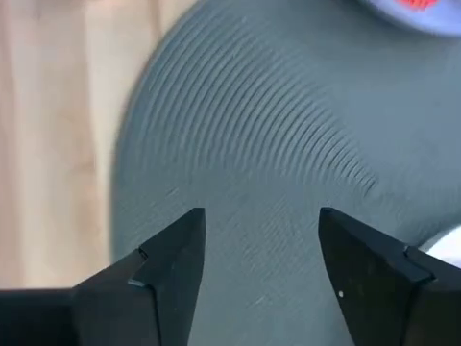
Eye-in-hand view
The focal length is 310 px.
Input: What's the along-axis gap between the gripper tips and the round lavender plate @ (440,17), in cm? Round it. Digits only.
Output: 15
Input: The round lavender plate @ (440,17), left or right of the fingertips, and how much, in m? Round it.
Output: right by 0.13
